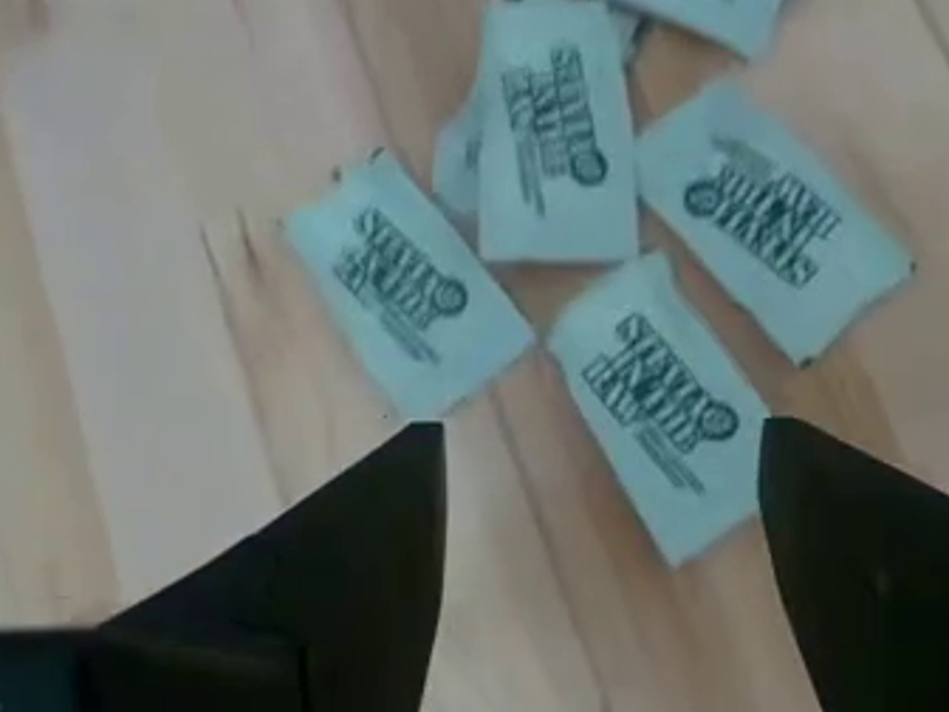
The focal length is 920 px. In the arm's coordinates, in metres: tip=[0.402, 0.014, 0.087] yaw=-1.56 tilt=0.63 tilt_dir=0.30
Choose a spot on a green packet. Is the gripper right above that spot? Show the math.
Green packet: pixel (665, 394)
Spot straight below the gripper: (664, 495)
Gap right in the picture ≈ 0.001 m
Gap up in the picture ≈ 0.021 m
Picture right, in the arm's axes = (cos(yaw), sin(yaw)) = (cos(-1.56), sin(-1.56)) = (0.011, -1.000)
Picture up, in the arm's axes = (-sin(yaw), cos(yaw)) = (1.000, 0.011)
Move = gap right × picture right + gap up × picture up = 0.001 × (0.011, -1.000) + 0.021 × (1.000, 0.011) = (0.021, -0.001) m
Target = tip + move = (0.402, 0.014) + (0.021, -0.001) = (0.423, 0.013) m
Distance to move = √(0.021² + (-0.001)²) = 0.021 m
Lined up (within 0.02 m)? 0.021 ≥ 0.02, so no
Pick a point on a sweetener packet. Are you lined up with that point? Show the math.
Sweetener packet: pixel (557, 125)
Spot straight below the gripper: (664, 495)
Gap right in the picture ≈ -0.020 m
Gap up in the picture ≈ 0.080 m
Picture right, in the arm's axes = (cos(yaw), sin(yaw)) = (cos(-1.56), sin(-1.56)) = (0.011, -1.000)
Picture up, in the arm's axes = (-sin(yaw), cos(yaw)) = (1.000, 0.011)
Move = gap right × picture right + gap up × picture up = -0.020 × (0.011, -1.000) + 0.080 × (1.000, 0.011) = (0.080, 0.021) m
Target = tip + move = (0.402, 0.014) + (0.080, 0.021) = (0.482, 0.035) m
Distance to move = √(0.080² + 0.021²) = 0.083 m
Lined up (within 0.02 m)? 0.083 ≥ 0.02, so no
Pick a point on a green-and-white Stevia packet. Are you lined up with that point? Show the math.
Green-and-white Stevia packet: pixel (744, 193)
Spot straight below the gripper: (664, 495)
Gap right in the picture ≈ 0.020 m
Gap up in the picture ≈ 0.064 m
Picture right, in the arm's axes = (cos(yaw), sin(yaw)) = (cos(-1.56), sin(-1.56)) = (0.011, -1.000)
Picture up, in the arm's axes = (-sin(yaw), cos(yaw)) = (1.000, 0.011)
Move = gap right × picture right + gap up × picture up = 0.020 × (0.011, -1.000) + 0.064 × (1.000, 0.011) = (0.064, -0.019) m
Target = tip + move = (0.402, 0.014) + (0.064, -0.019) = (0.466, -0.005) m
Distance to move = √(0.064² + (-0.019)²) = 0.067 m
Lined up (within 0.02 m)? 0.067 ≥ 0.02, so no
